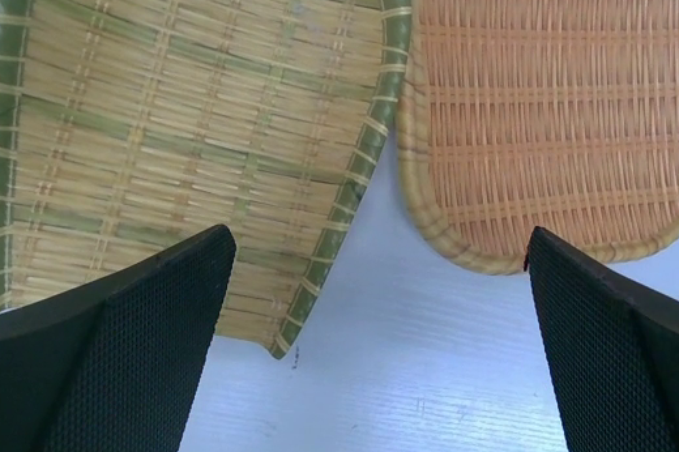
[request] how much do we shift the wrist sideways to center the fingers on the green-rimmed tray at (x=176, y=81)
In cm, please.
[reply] 9.6 cm left
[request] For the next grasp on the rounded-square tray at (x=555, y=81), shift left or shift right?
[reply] Right
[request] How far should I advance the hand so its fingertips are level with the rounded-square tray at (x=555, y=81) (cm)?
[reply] 14.6 cm
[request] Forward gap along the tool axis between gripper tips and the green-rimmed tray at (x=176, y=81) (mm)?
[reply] 100 mm
